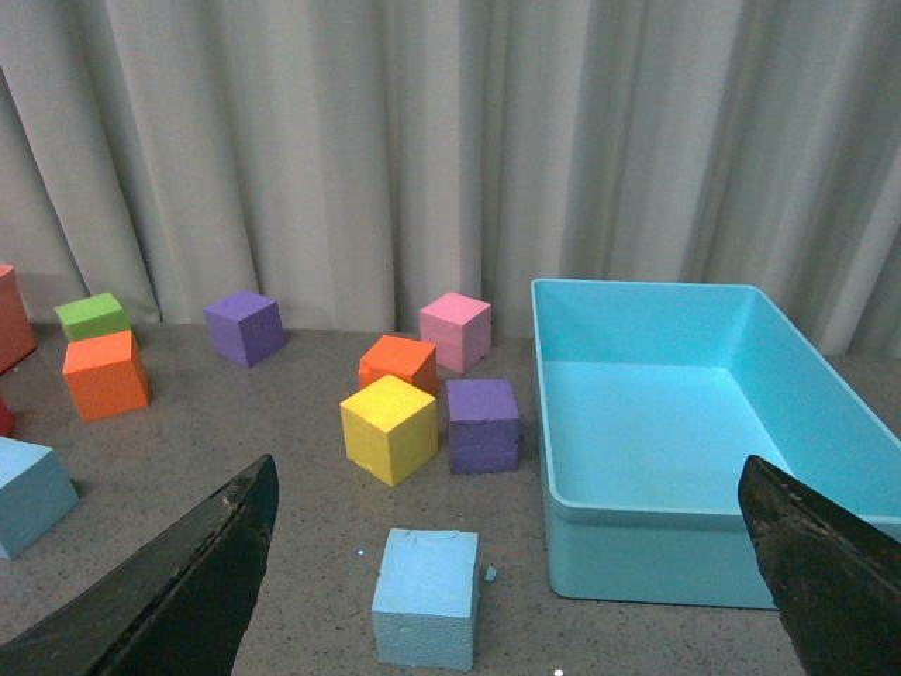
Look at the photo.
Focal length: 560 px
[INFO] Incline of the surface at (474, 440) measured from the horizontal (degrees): 90 degrees
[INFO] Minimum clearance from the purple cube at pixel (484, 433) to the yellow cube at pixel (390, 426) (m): 0.010 metres
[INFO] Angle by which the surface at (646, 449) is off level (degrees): 0 degrees
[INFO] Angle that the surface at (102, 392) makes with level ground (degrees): 86 degrees
